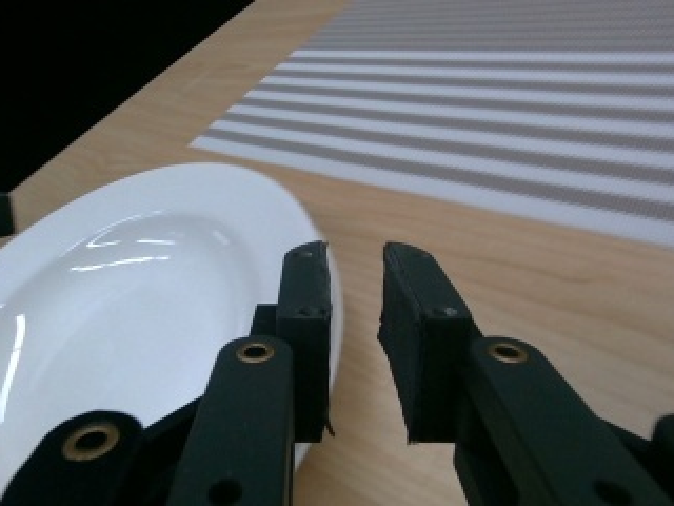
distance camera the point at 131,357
about 215 mm
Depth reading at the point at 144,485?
about 53 mm
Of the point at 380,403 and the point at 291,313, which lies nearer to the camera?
the point at 291,313
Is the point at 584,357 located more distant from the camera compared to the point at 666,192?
no
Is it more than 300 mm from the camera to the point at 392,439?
no
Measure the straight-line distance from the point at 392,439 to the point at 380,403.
about 15 mm
